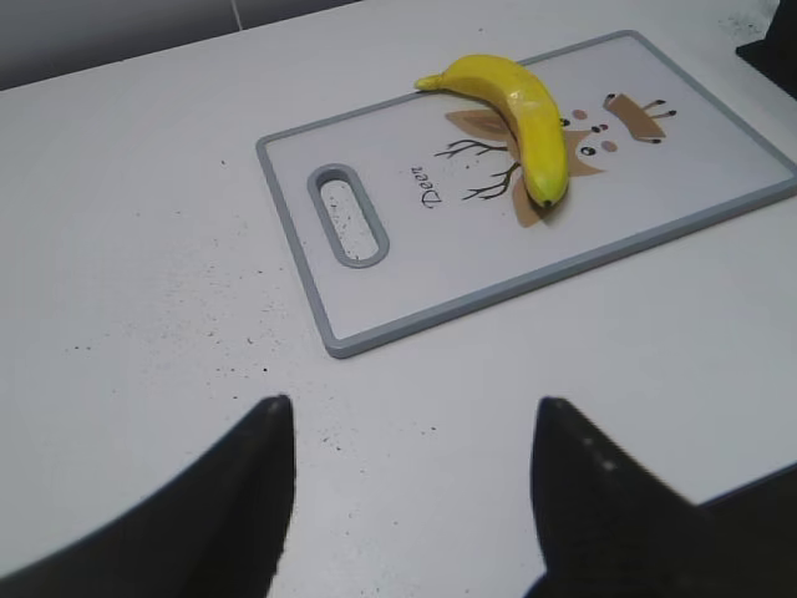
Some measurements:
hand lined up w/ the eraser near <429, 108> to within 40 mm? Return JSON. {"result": null}
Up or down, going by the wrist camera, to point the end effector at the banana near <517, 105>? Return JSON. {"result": "up"}
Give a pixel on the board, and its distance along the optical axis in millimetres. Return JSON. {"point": [411, 267], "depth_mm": 413}
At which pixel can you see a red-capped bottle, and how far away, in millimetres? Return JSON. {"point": null, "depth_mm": null}
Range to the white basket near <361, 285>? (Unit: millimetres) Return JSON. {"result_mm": null}
